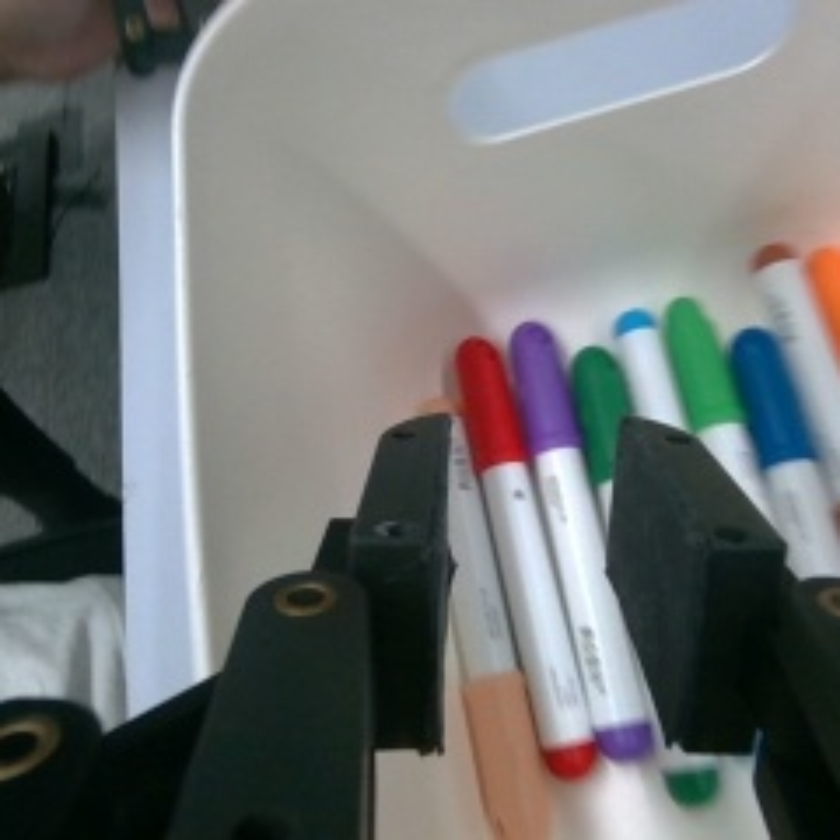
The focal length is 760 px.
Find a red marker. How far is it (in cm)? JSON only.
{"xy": [519, 526], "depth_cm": 22.2}
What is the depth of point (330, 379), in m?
0.173
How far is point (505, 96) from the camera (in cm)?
18.1
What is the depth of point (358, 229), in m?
0.196
